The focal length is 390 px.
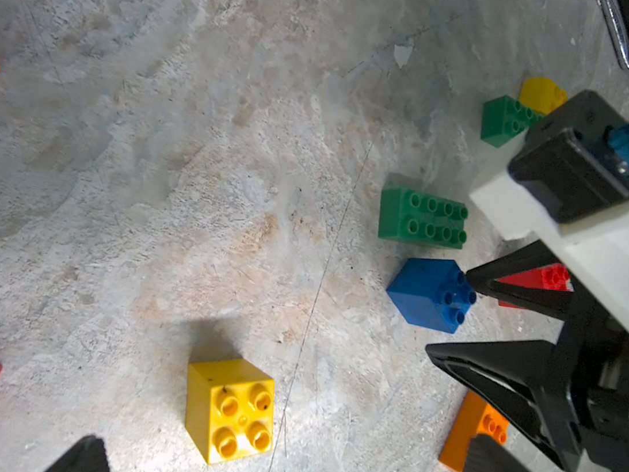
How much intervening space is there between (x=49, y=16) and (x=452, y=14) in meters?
0.283

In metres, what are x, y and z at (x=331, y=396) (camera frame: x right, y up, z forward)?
(0.010, -0.095, 0.250)

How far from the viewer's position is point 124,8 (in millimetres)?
184

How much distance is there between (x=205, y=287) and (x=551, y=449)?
0.600 feet

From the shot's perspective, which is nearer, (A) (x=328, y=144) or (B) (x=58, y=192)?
(B) (x=58, y=192)

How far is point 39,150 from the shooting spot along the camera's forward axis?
0.540ft

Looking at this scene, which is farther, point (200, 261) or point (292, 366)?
point (292, 366)

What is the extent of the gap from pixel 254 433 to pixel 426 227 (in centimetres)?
16.1

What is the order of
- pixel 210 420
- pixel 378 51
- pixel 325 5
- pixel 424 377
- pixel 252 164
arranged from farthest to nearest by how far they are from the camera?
1. pixel 424 377
2. pixel 378 51
3. pixel 325 5
4. pixel 252 164
5. pixel 210 420

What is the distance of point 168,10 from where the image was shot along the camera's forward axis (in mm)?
196

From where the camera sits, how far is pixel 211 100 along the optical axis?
0.208 metres

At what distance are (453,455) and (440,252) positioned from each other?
13.9cm

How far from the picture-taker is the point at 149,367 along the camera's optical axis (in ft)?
0.622

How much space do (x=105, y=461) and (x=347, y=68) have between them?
0.240 meters

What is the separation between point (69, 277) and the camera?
0.559ft

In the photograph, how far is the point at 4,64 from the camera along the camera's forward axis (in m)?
0.158

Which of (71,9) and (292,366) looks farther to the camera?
(292,366)

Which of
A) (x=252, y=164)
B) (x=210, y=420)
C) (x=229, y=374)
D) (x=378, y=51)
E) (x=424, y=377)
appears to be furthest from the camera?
(x=424, y=377)

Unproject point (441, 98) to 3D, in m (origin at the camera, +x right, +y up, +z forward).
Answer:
(0.098, 0.100, 0.309)

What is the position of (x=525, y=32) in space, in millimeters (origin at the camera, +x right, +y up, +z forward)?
(192, 175, 370)

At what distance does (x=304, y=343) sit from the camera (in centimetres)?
23.9

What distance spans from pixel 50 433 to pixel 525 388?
0.704 feet

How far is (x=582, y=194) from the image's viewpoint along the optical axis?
5.35 inches
